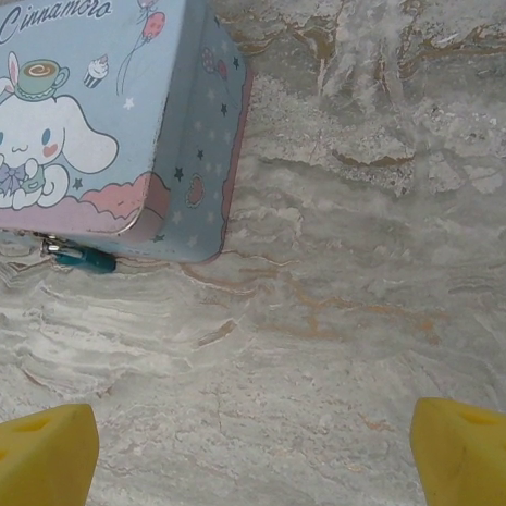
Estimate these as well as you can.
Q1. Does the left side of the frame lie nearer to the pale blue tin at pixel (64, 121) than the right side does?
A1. yes

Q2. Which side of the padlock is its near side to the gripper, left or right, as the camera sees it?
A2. right

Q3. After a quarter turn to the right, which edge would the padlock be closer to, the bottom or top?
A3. top

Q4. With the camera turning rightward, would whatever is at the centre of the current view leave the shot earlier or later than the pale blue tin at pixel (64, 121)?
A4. later

